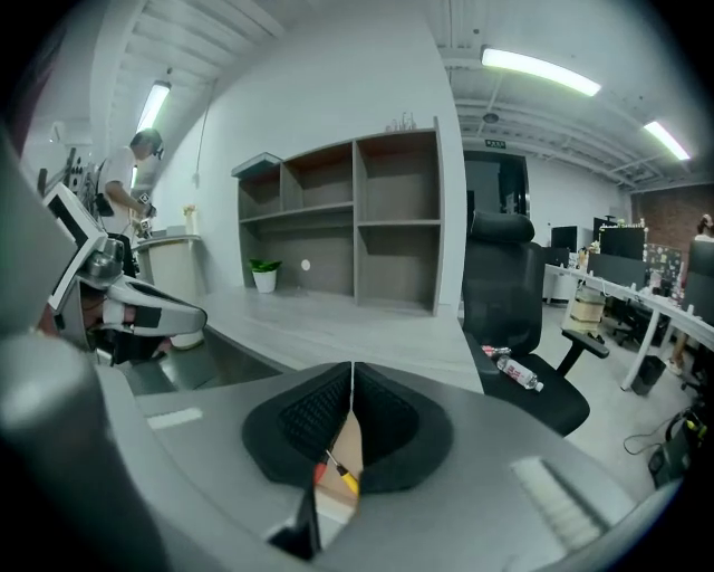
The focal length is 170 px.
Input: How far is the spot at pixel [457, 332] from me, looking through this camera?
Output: ~15 inches.
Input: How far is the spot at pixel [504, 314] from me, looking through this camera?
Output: ~26 inches.
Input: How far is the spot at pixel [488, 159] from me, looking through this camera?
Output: ~84 inches.
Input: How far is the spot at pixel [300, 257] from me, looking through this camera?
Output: ~30 inches.
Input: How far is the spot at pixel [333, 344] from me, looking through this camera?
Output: ~14 inches.
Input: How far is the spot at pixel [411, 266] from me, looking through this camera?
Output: ~23 inches.
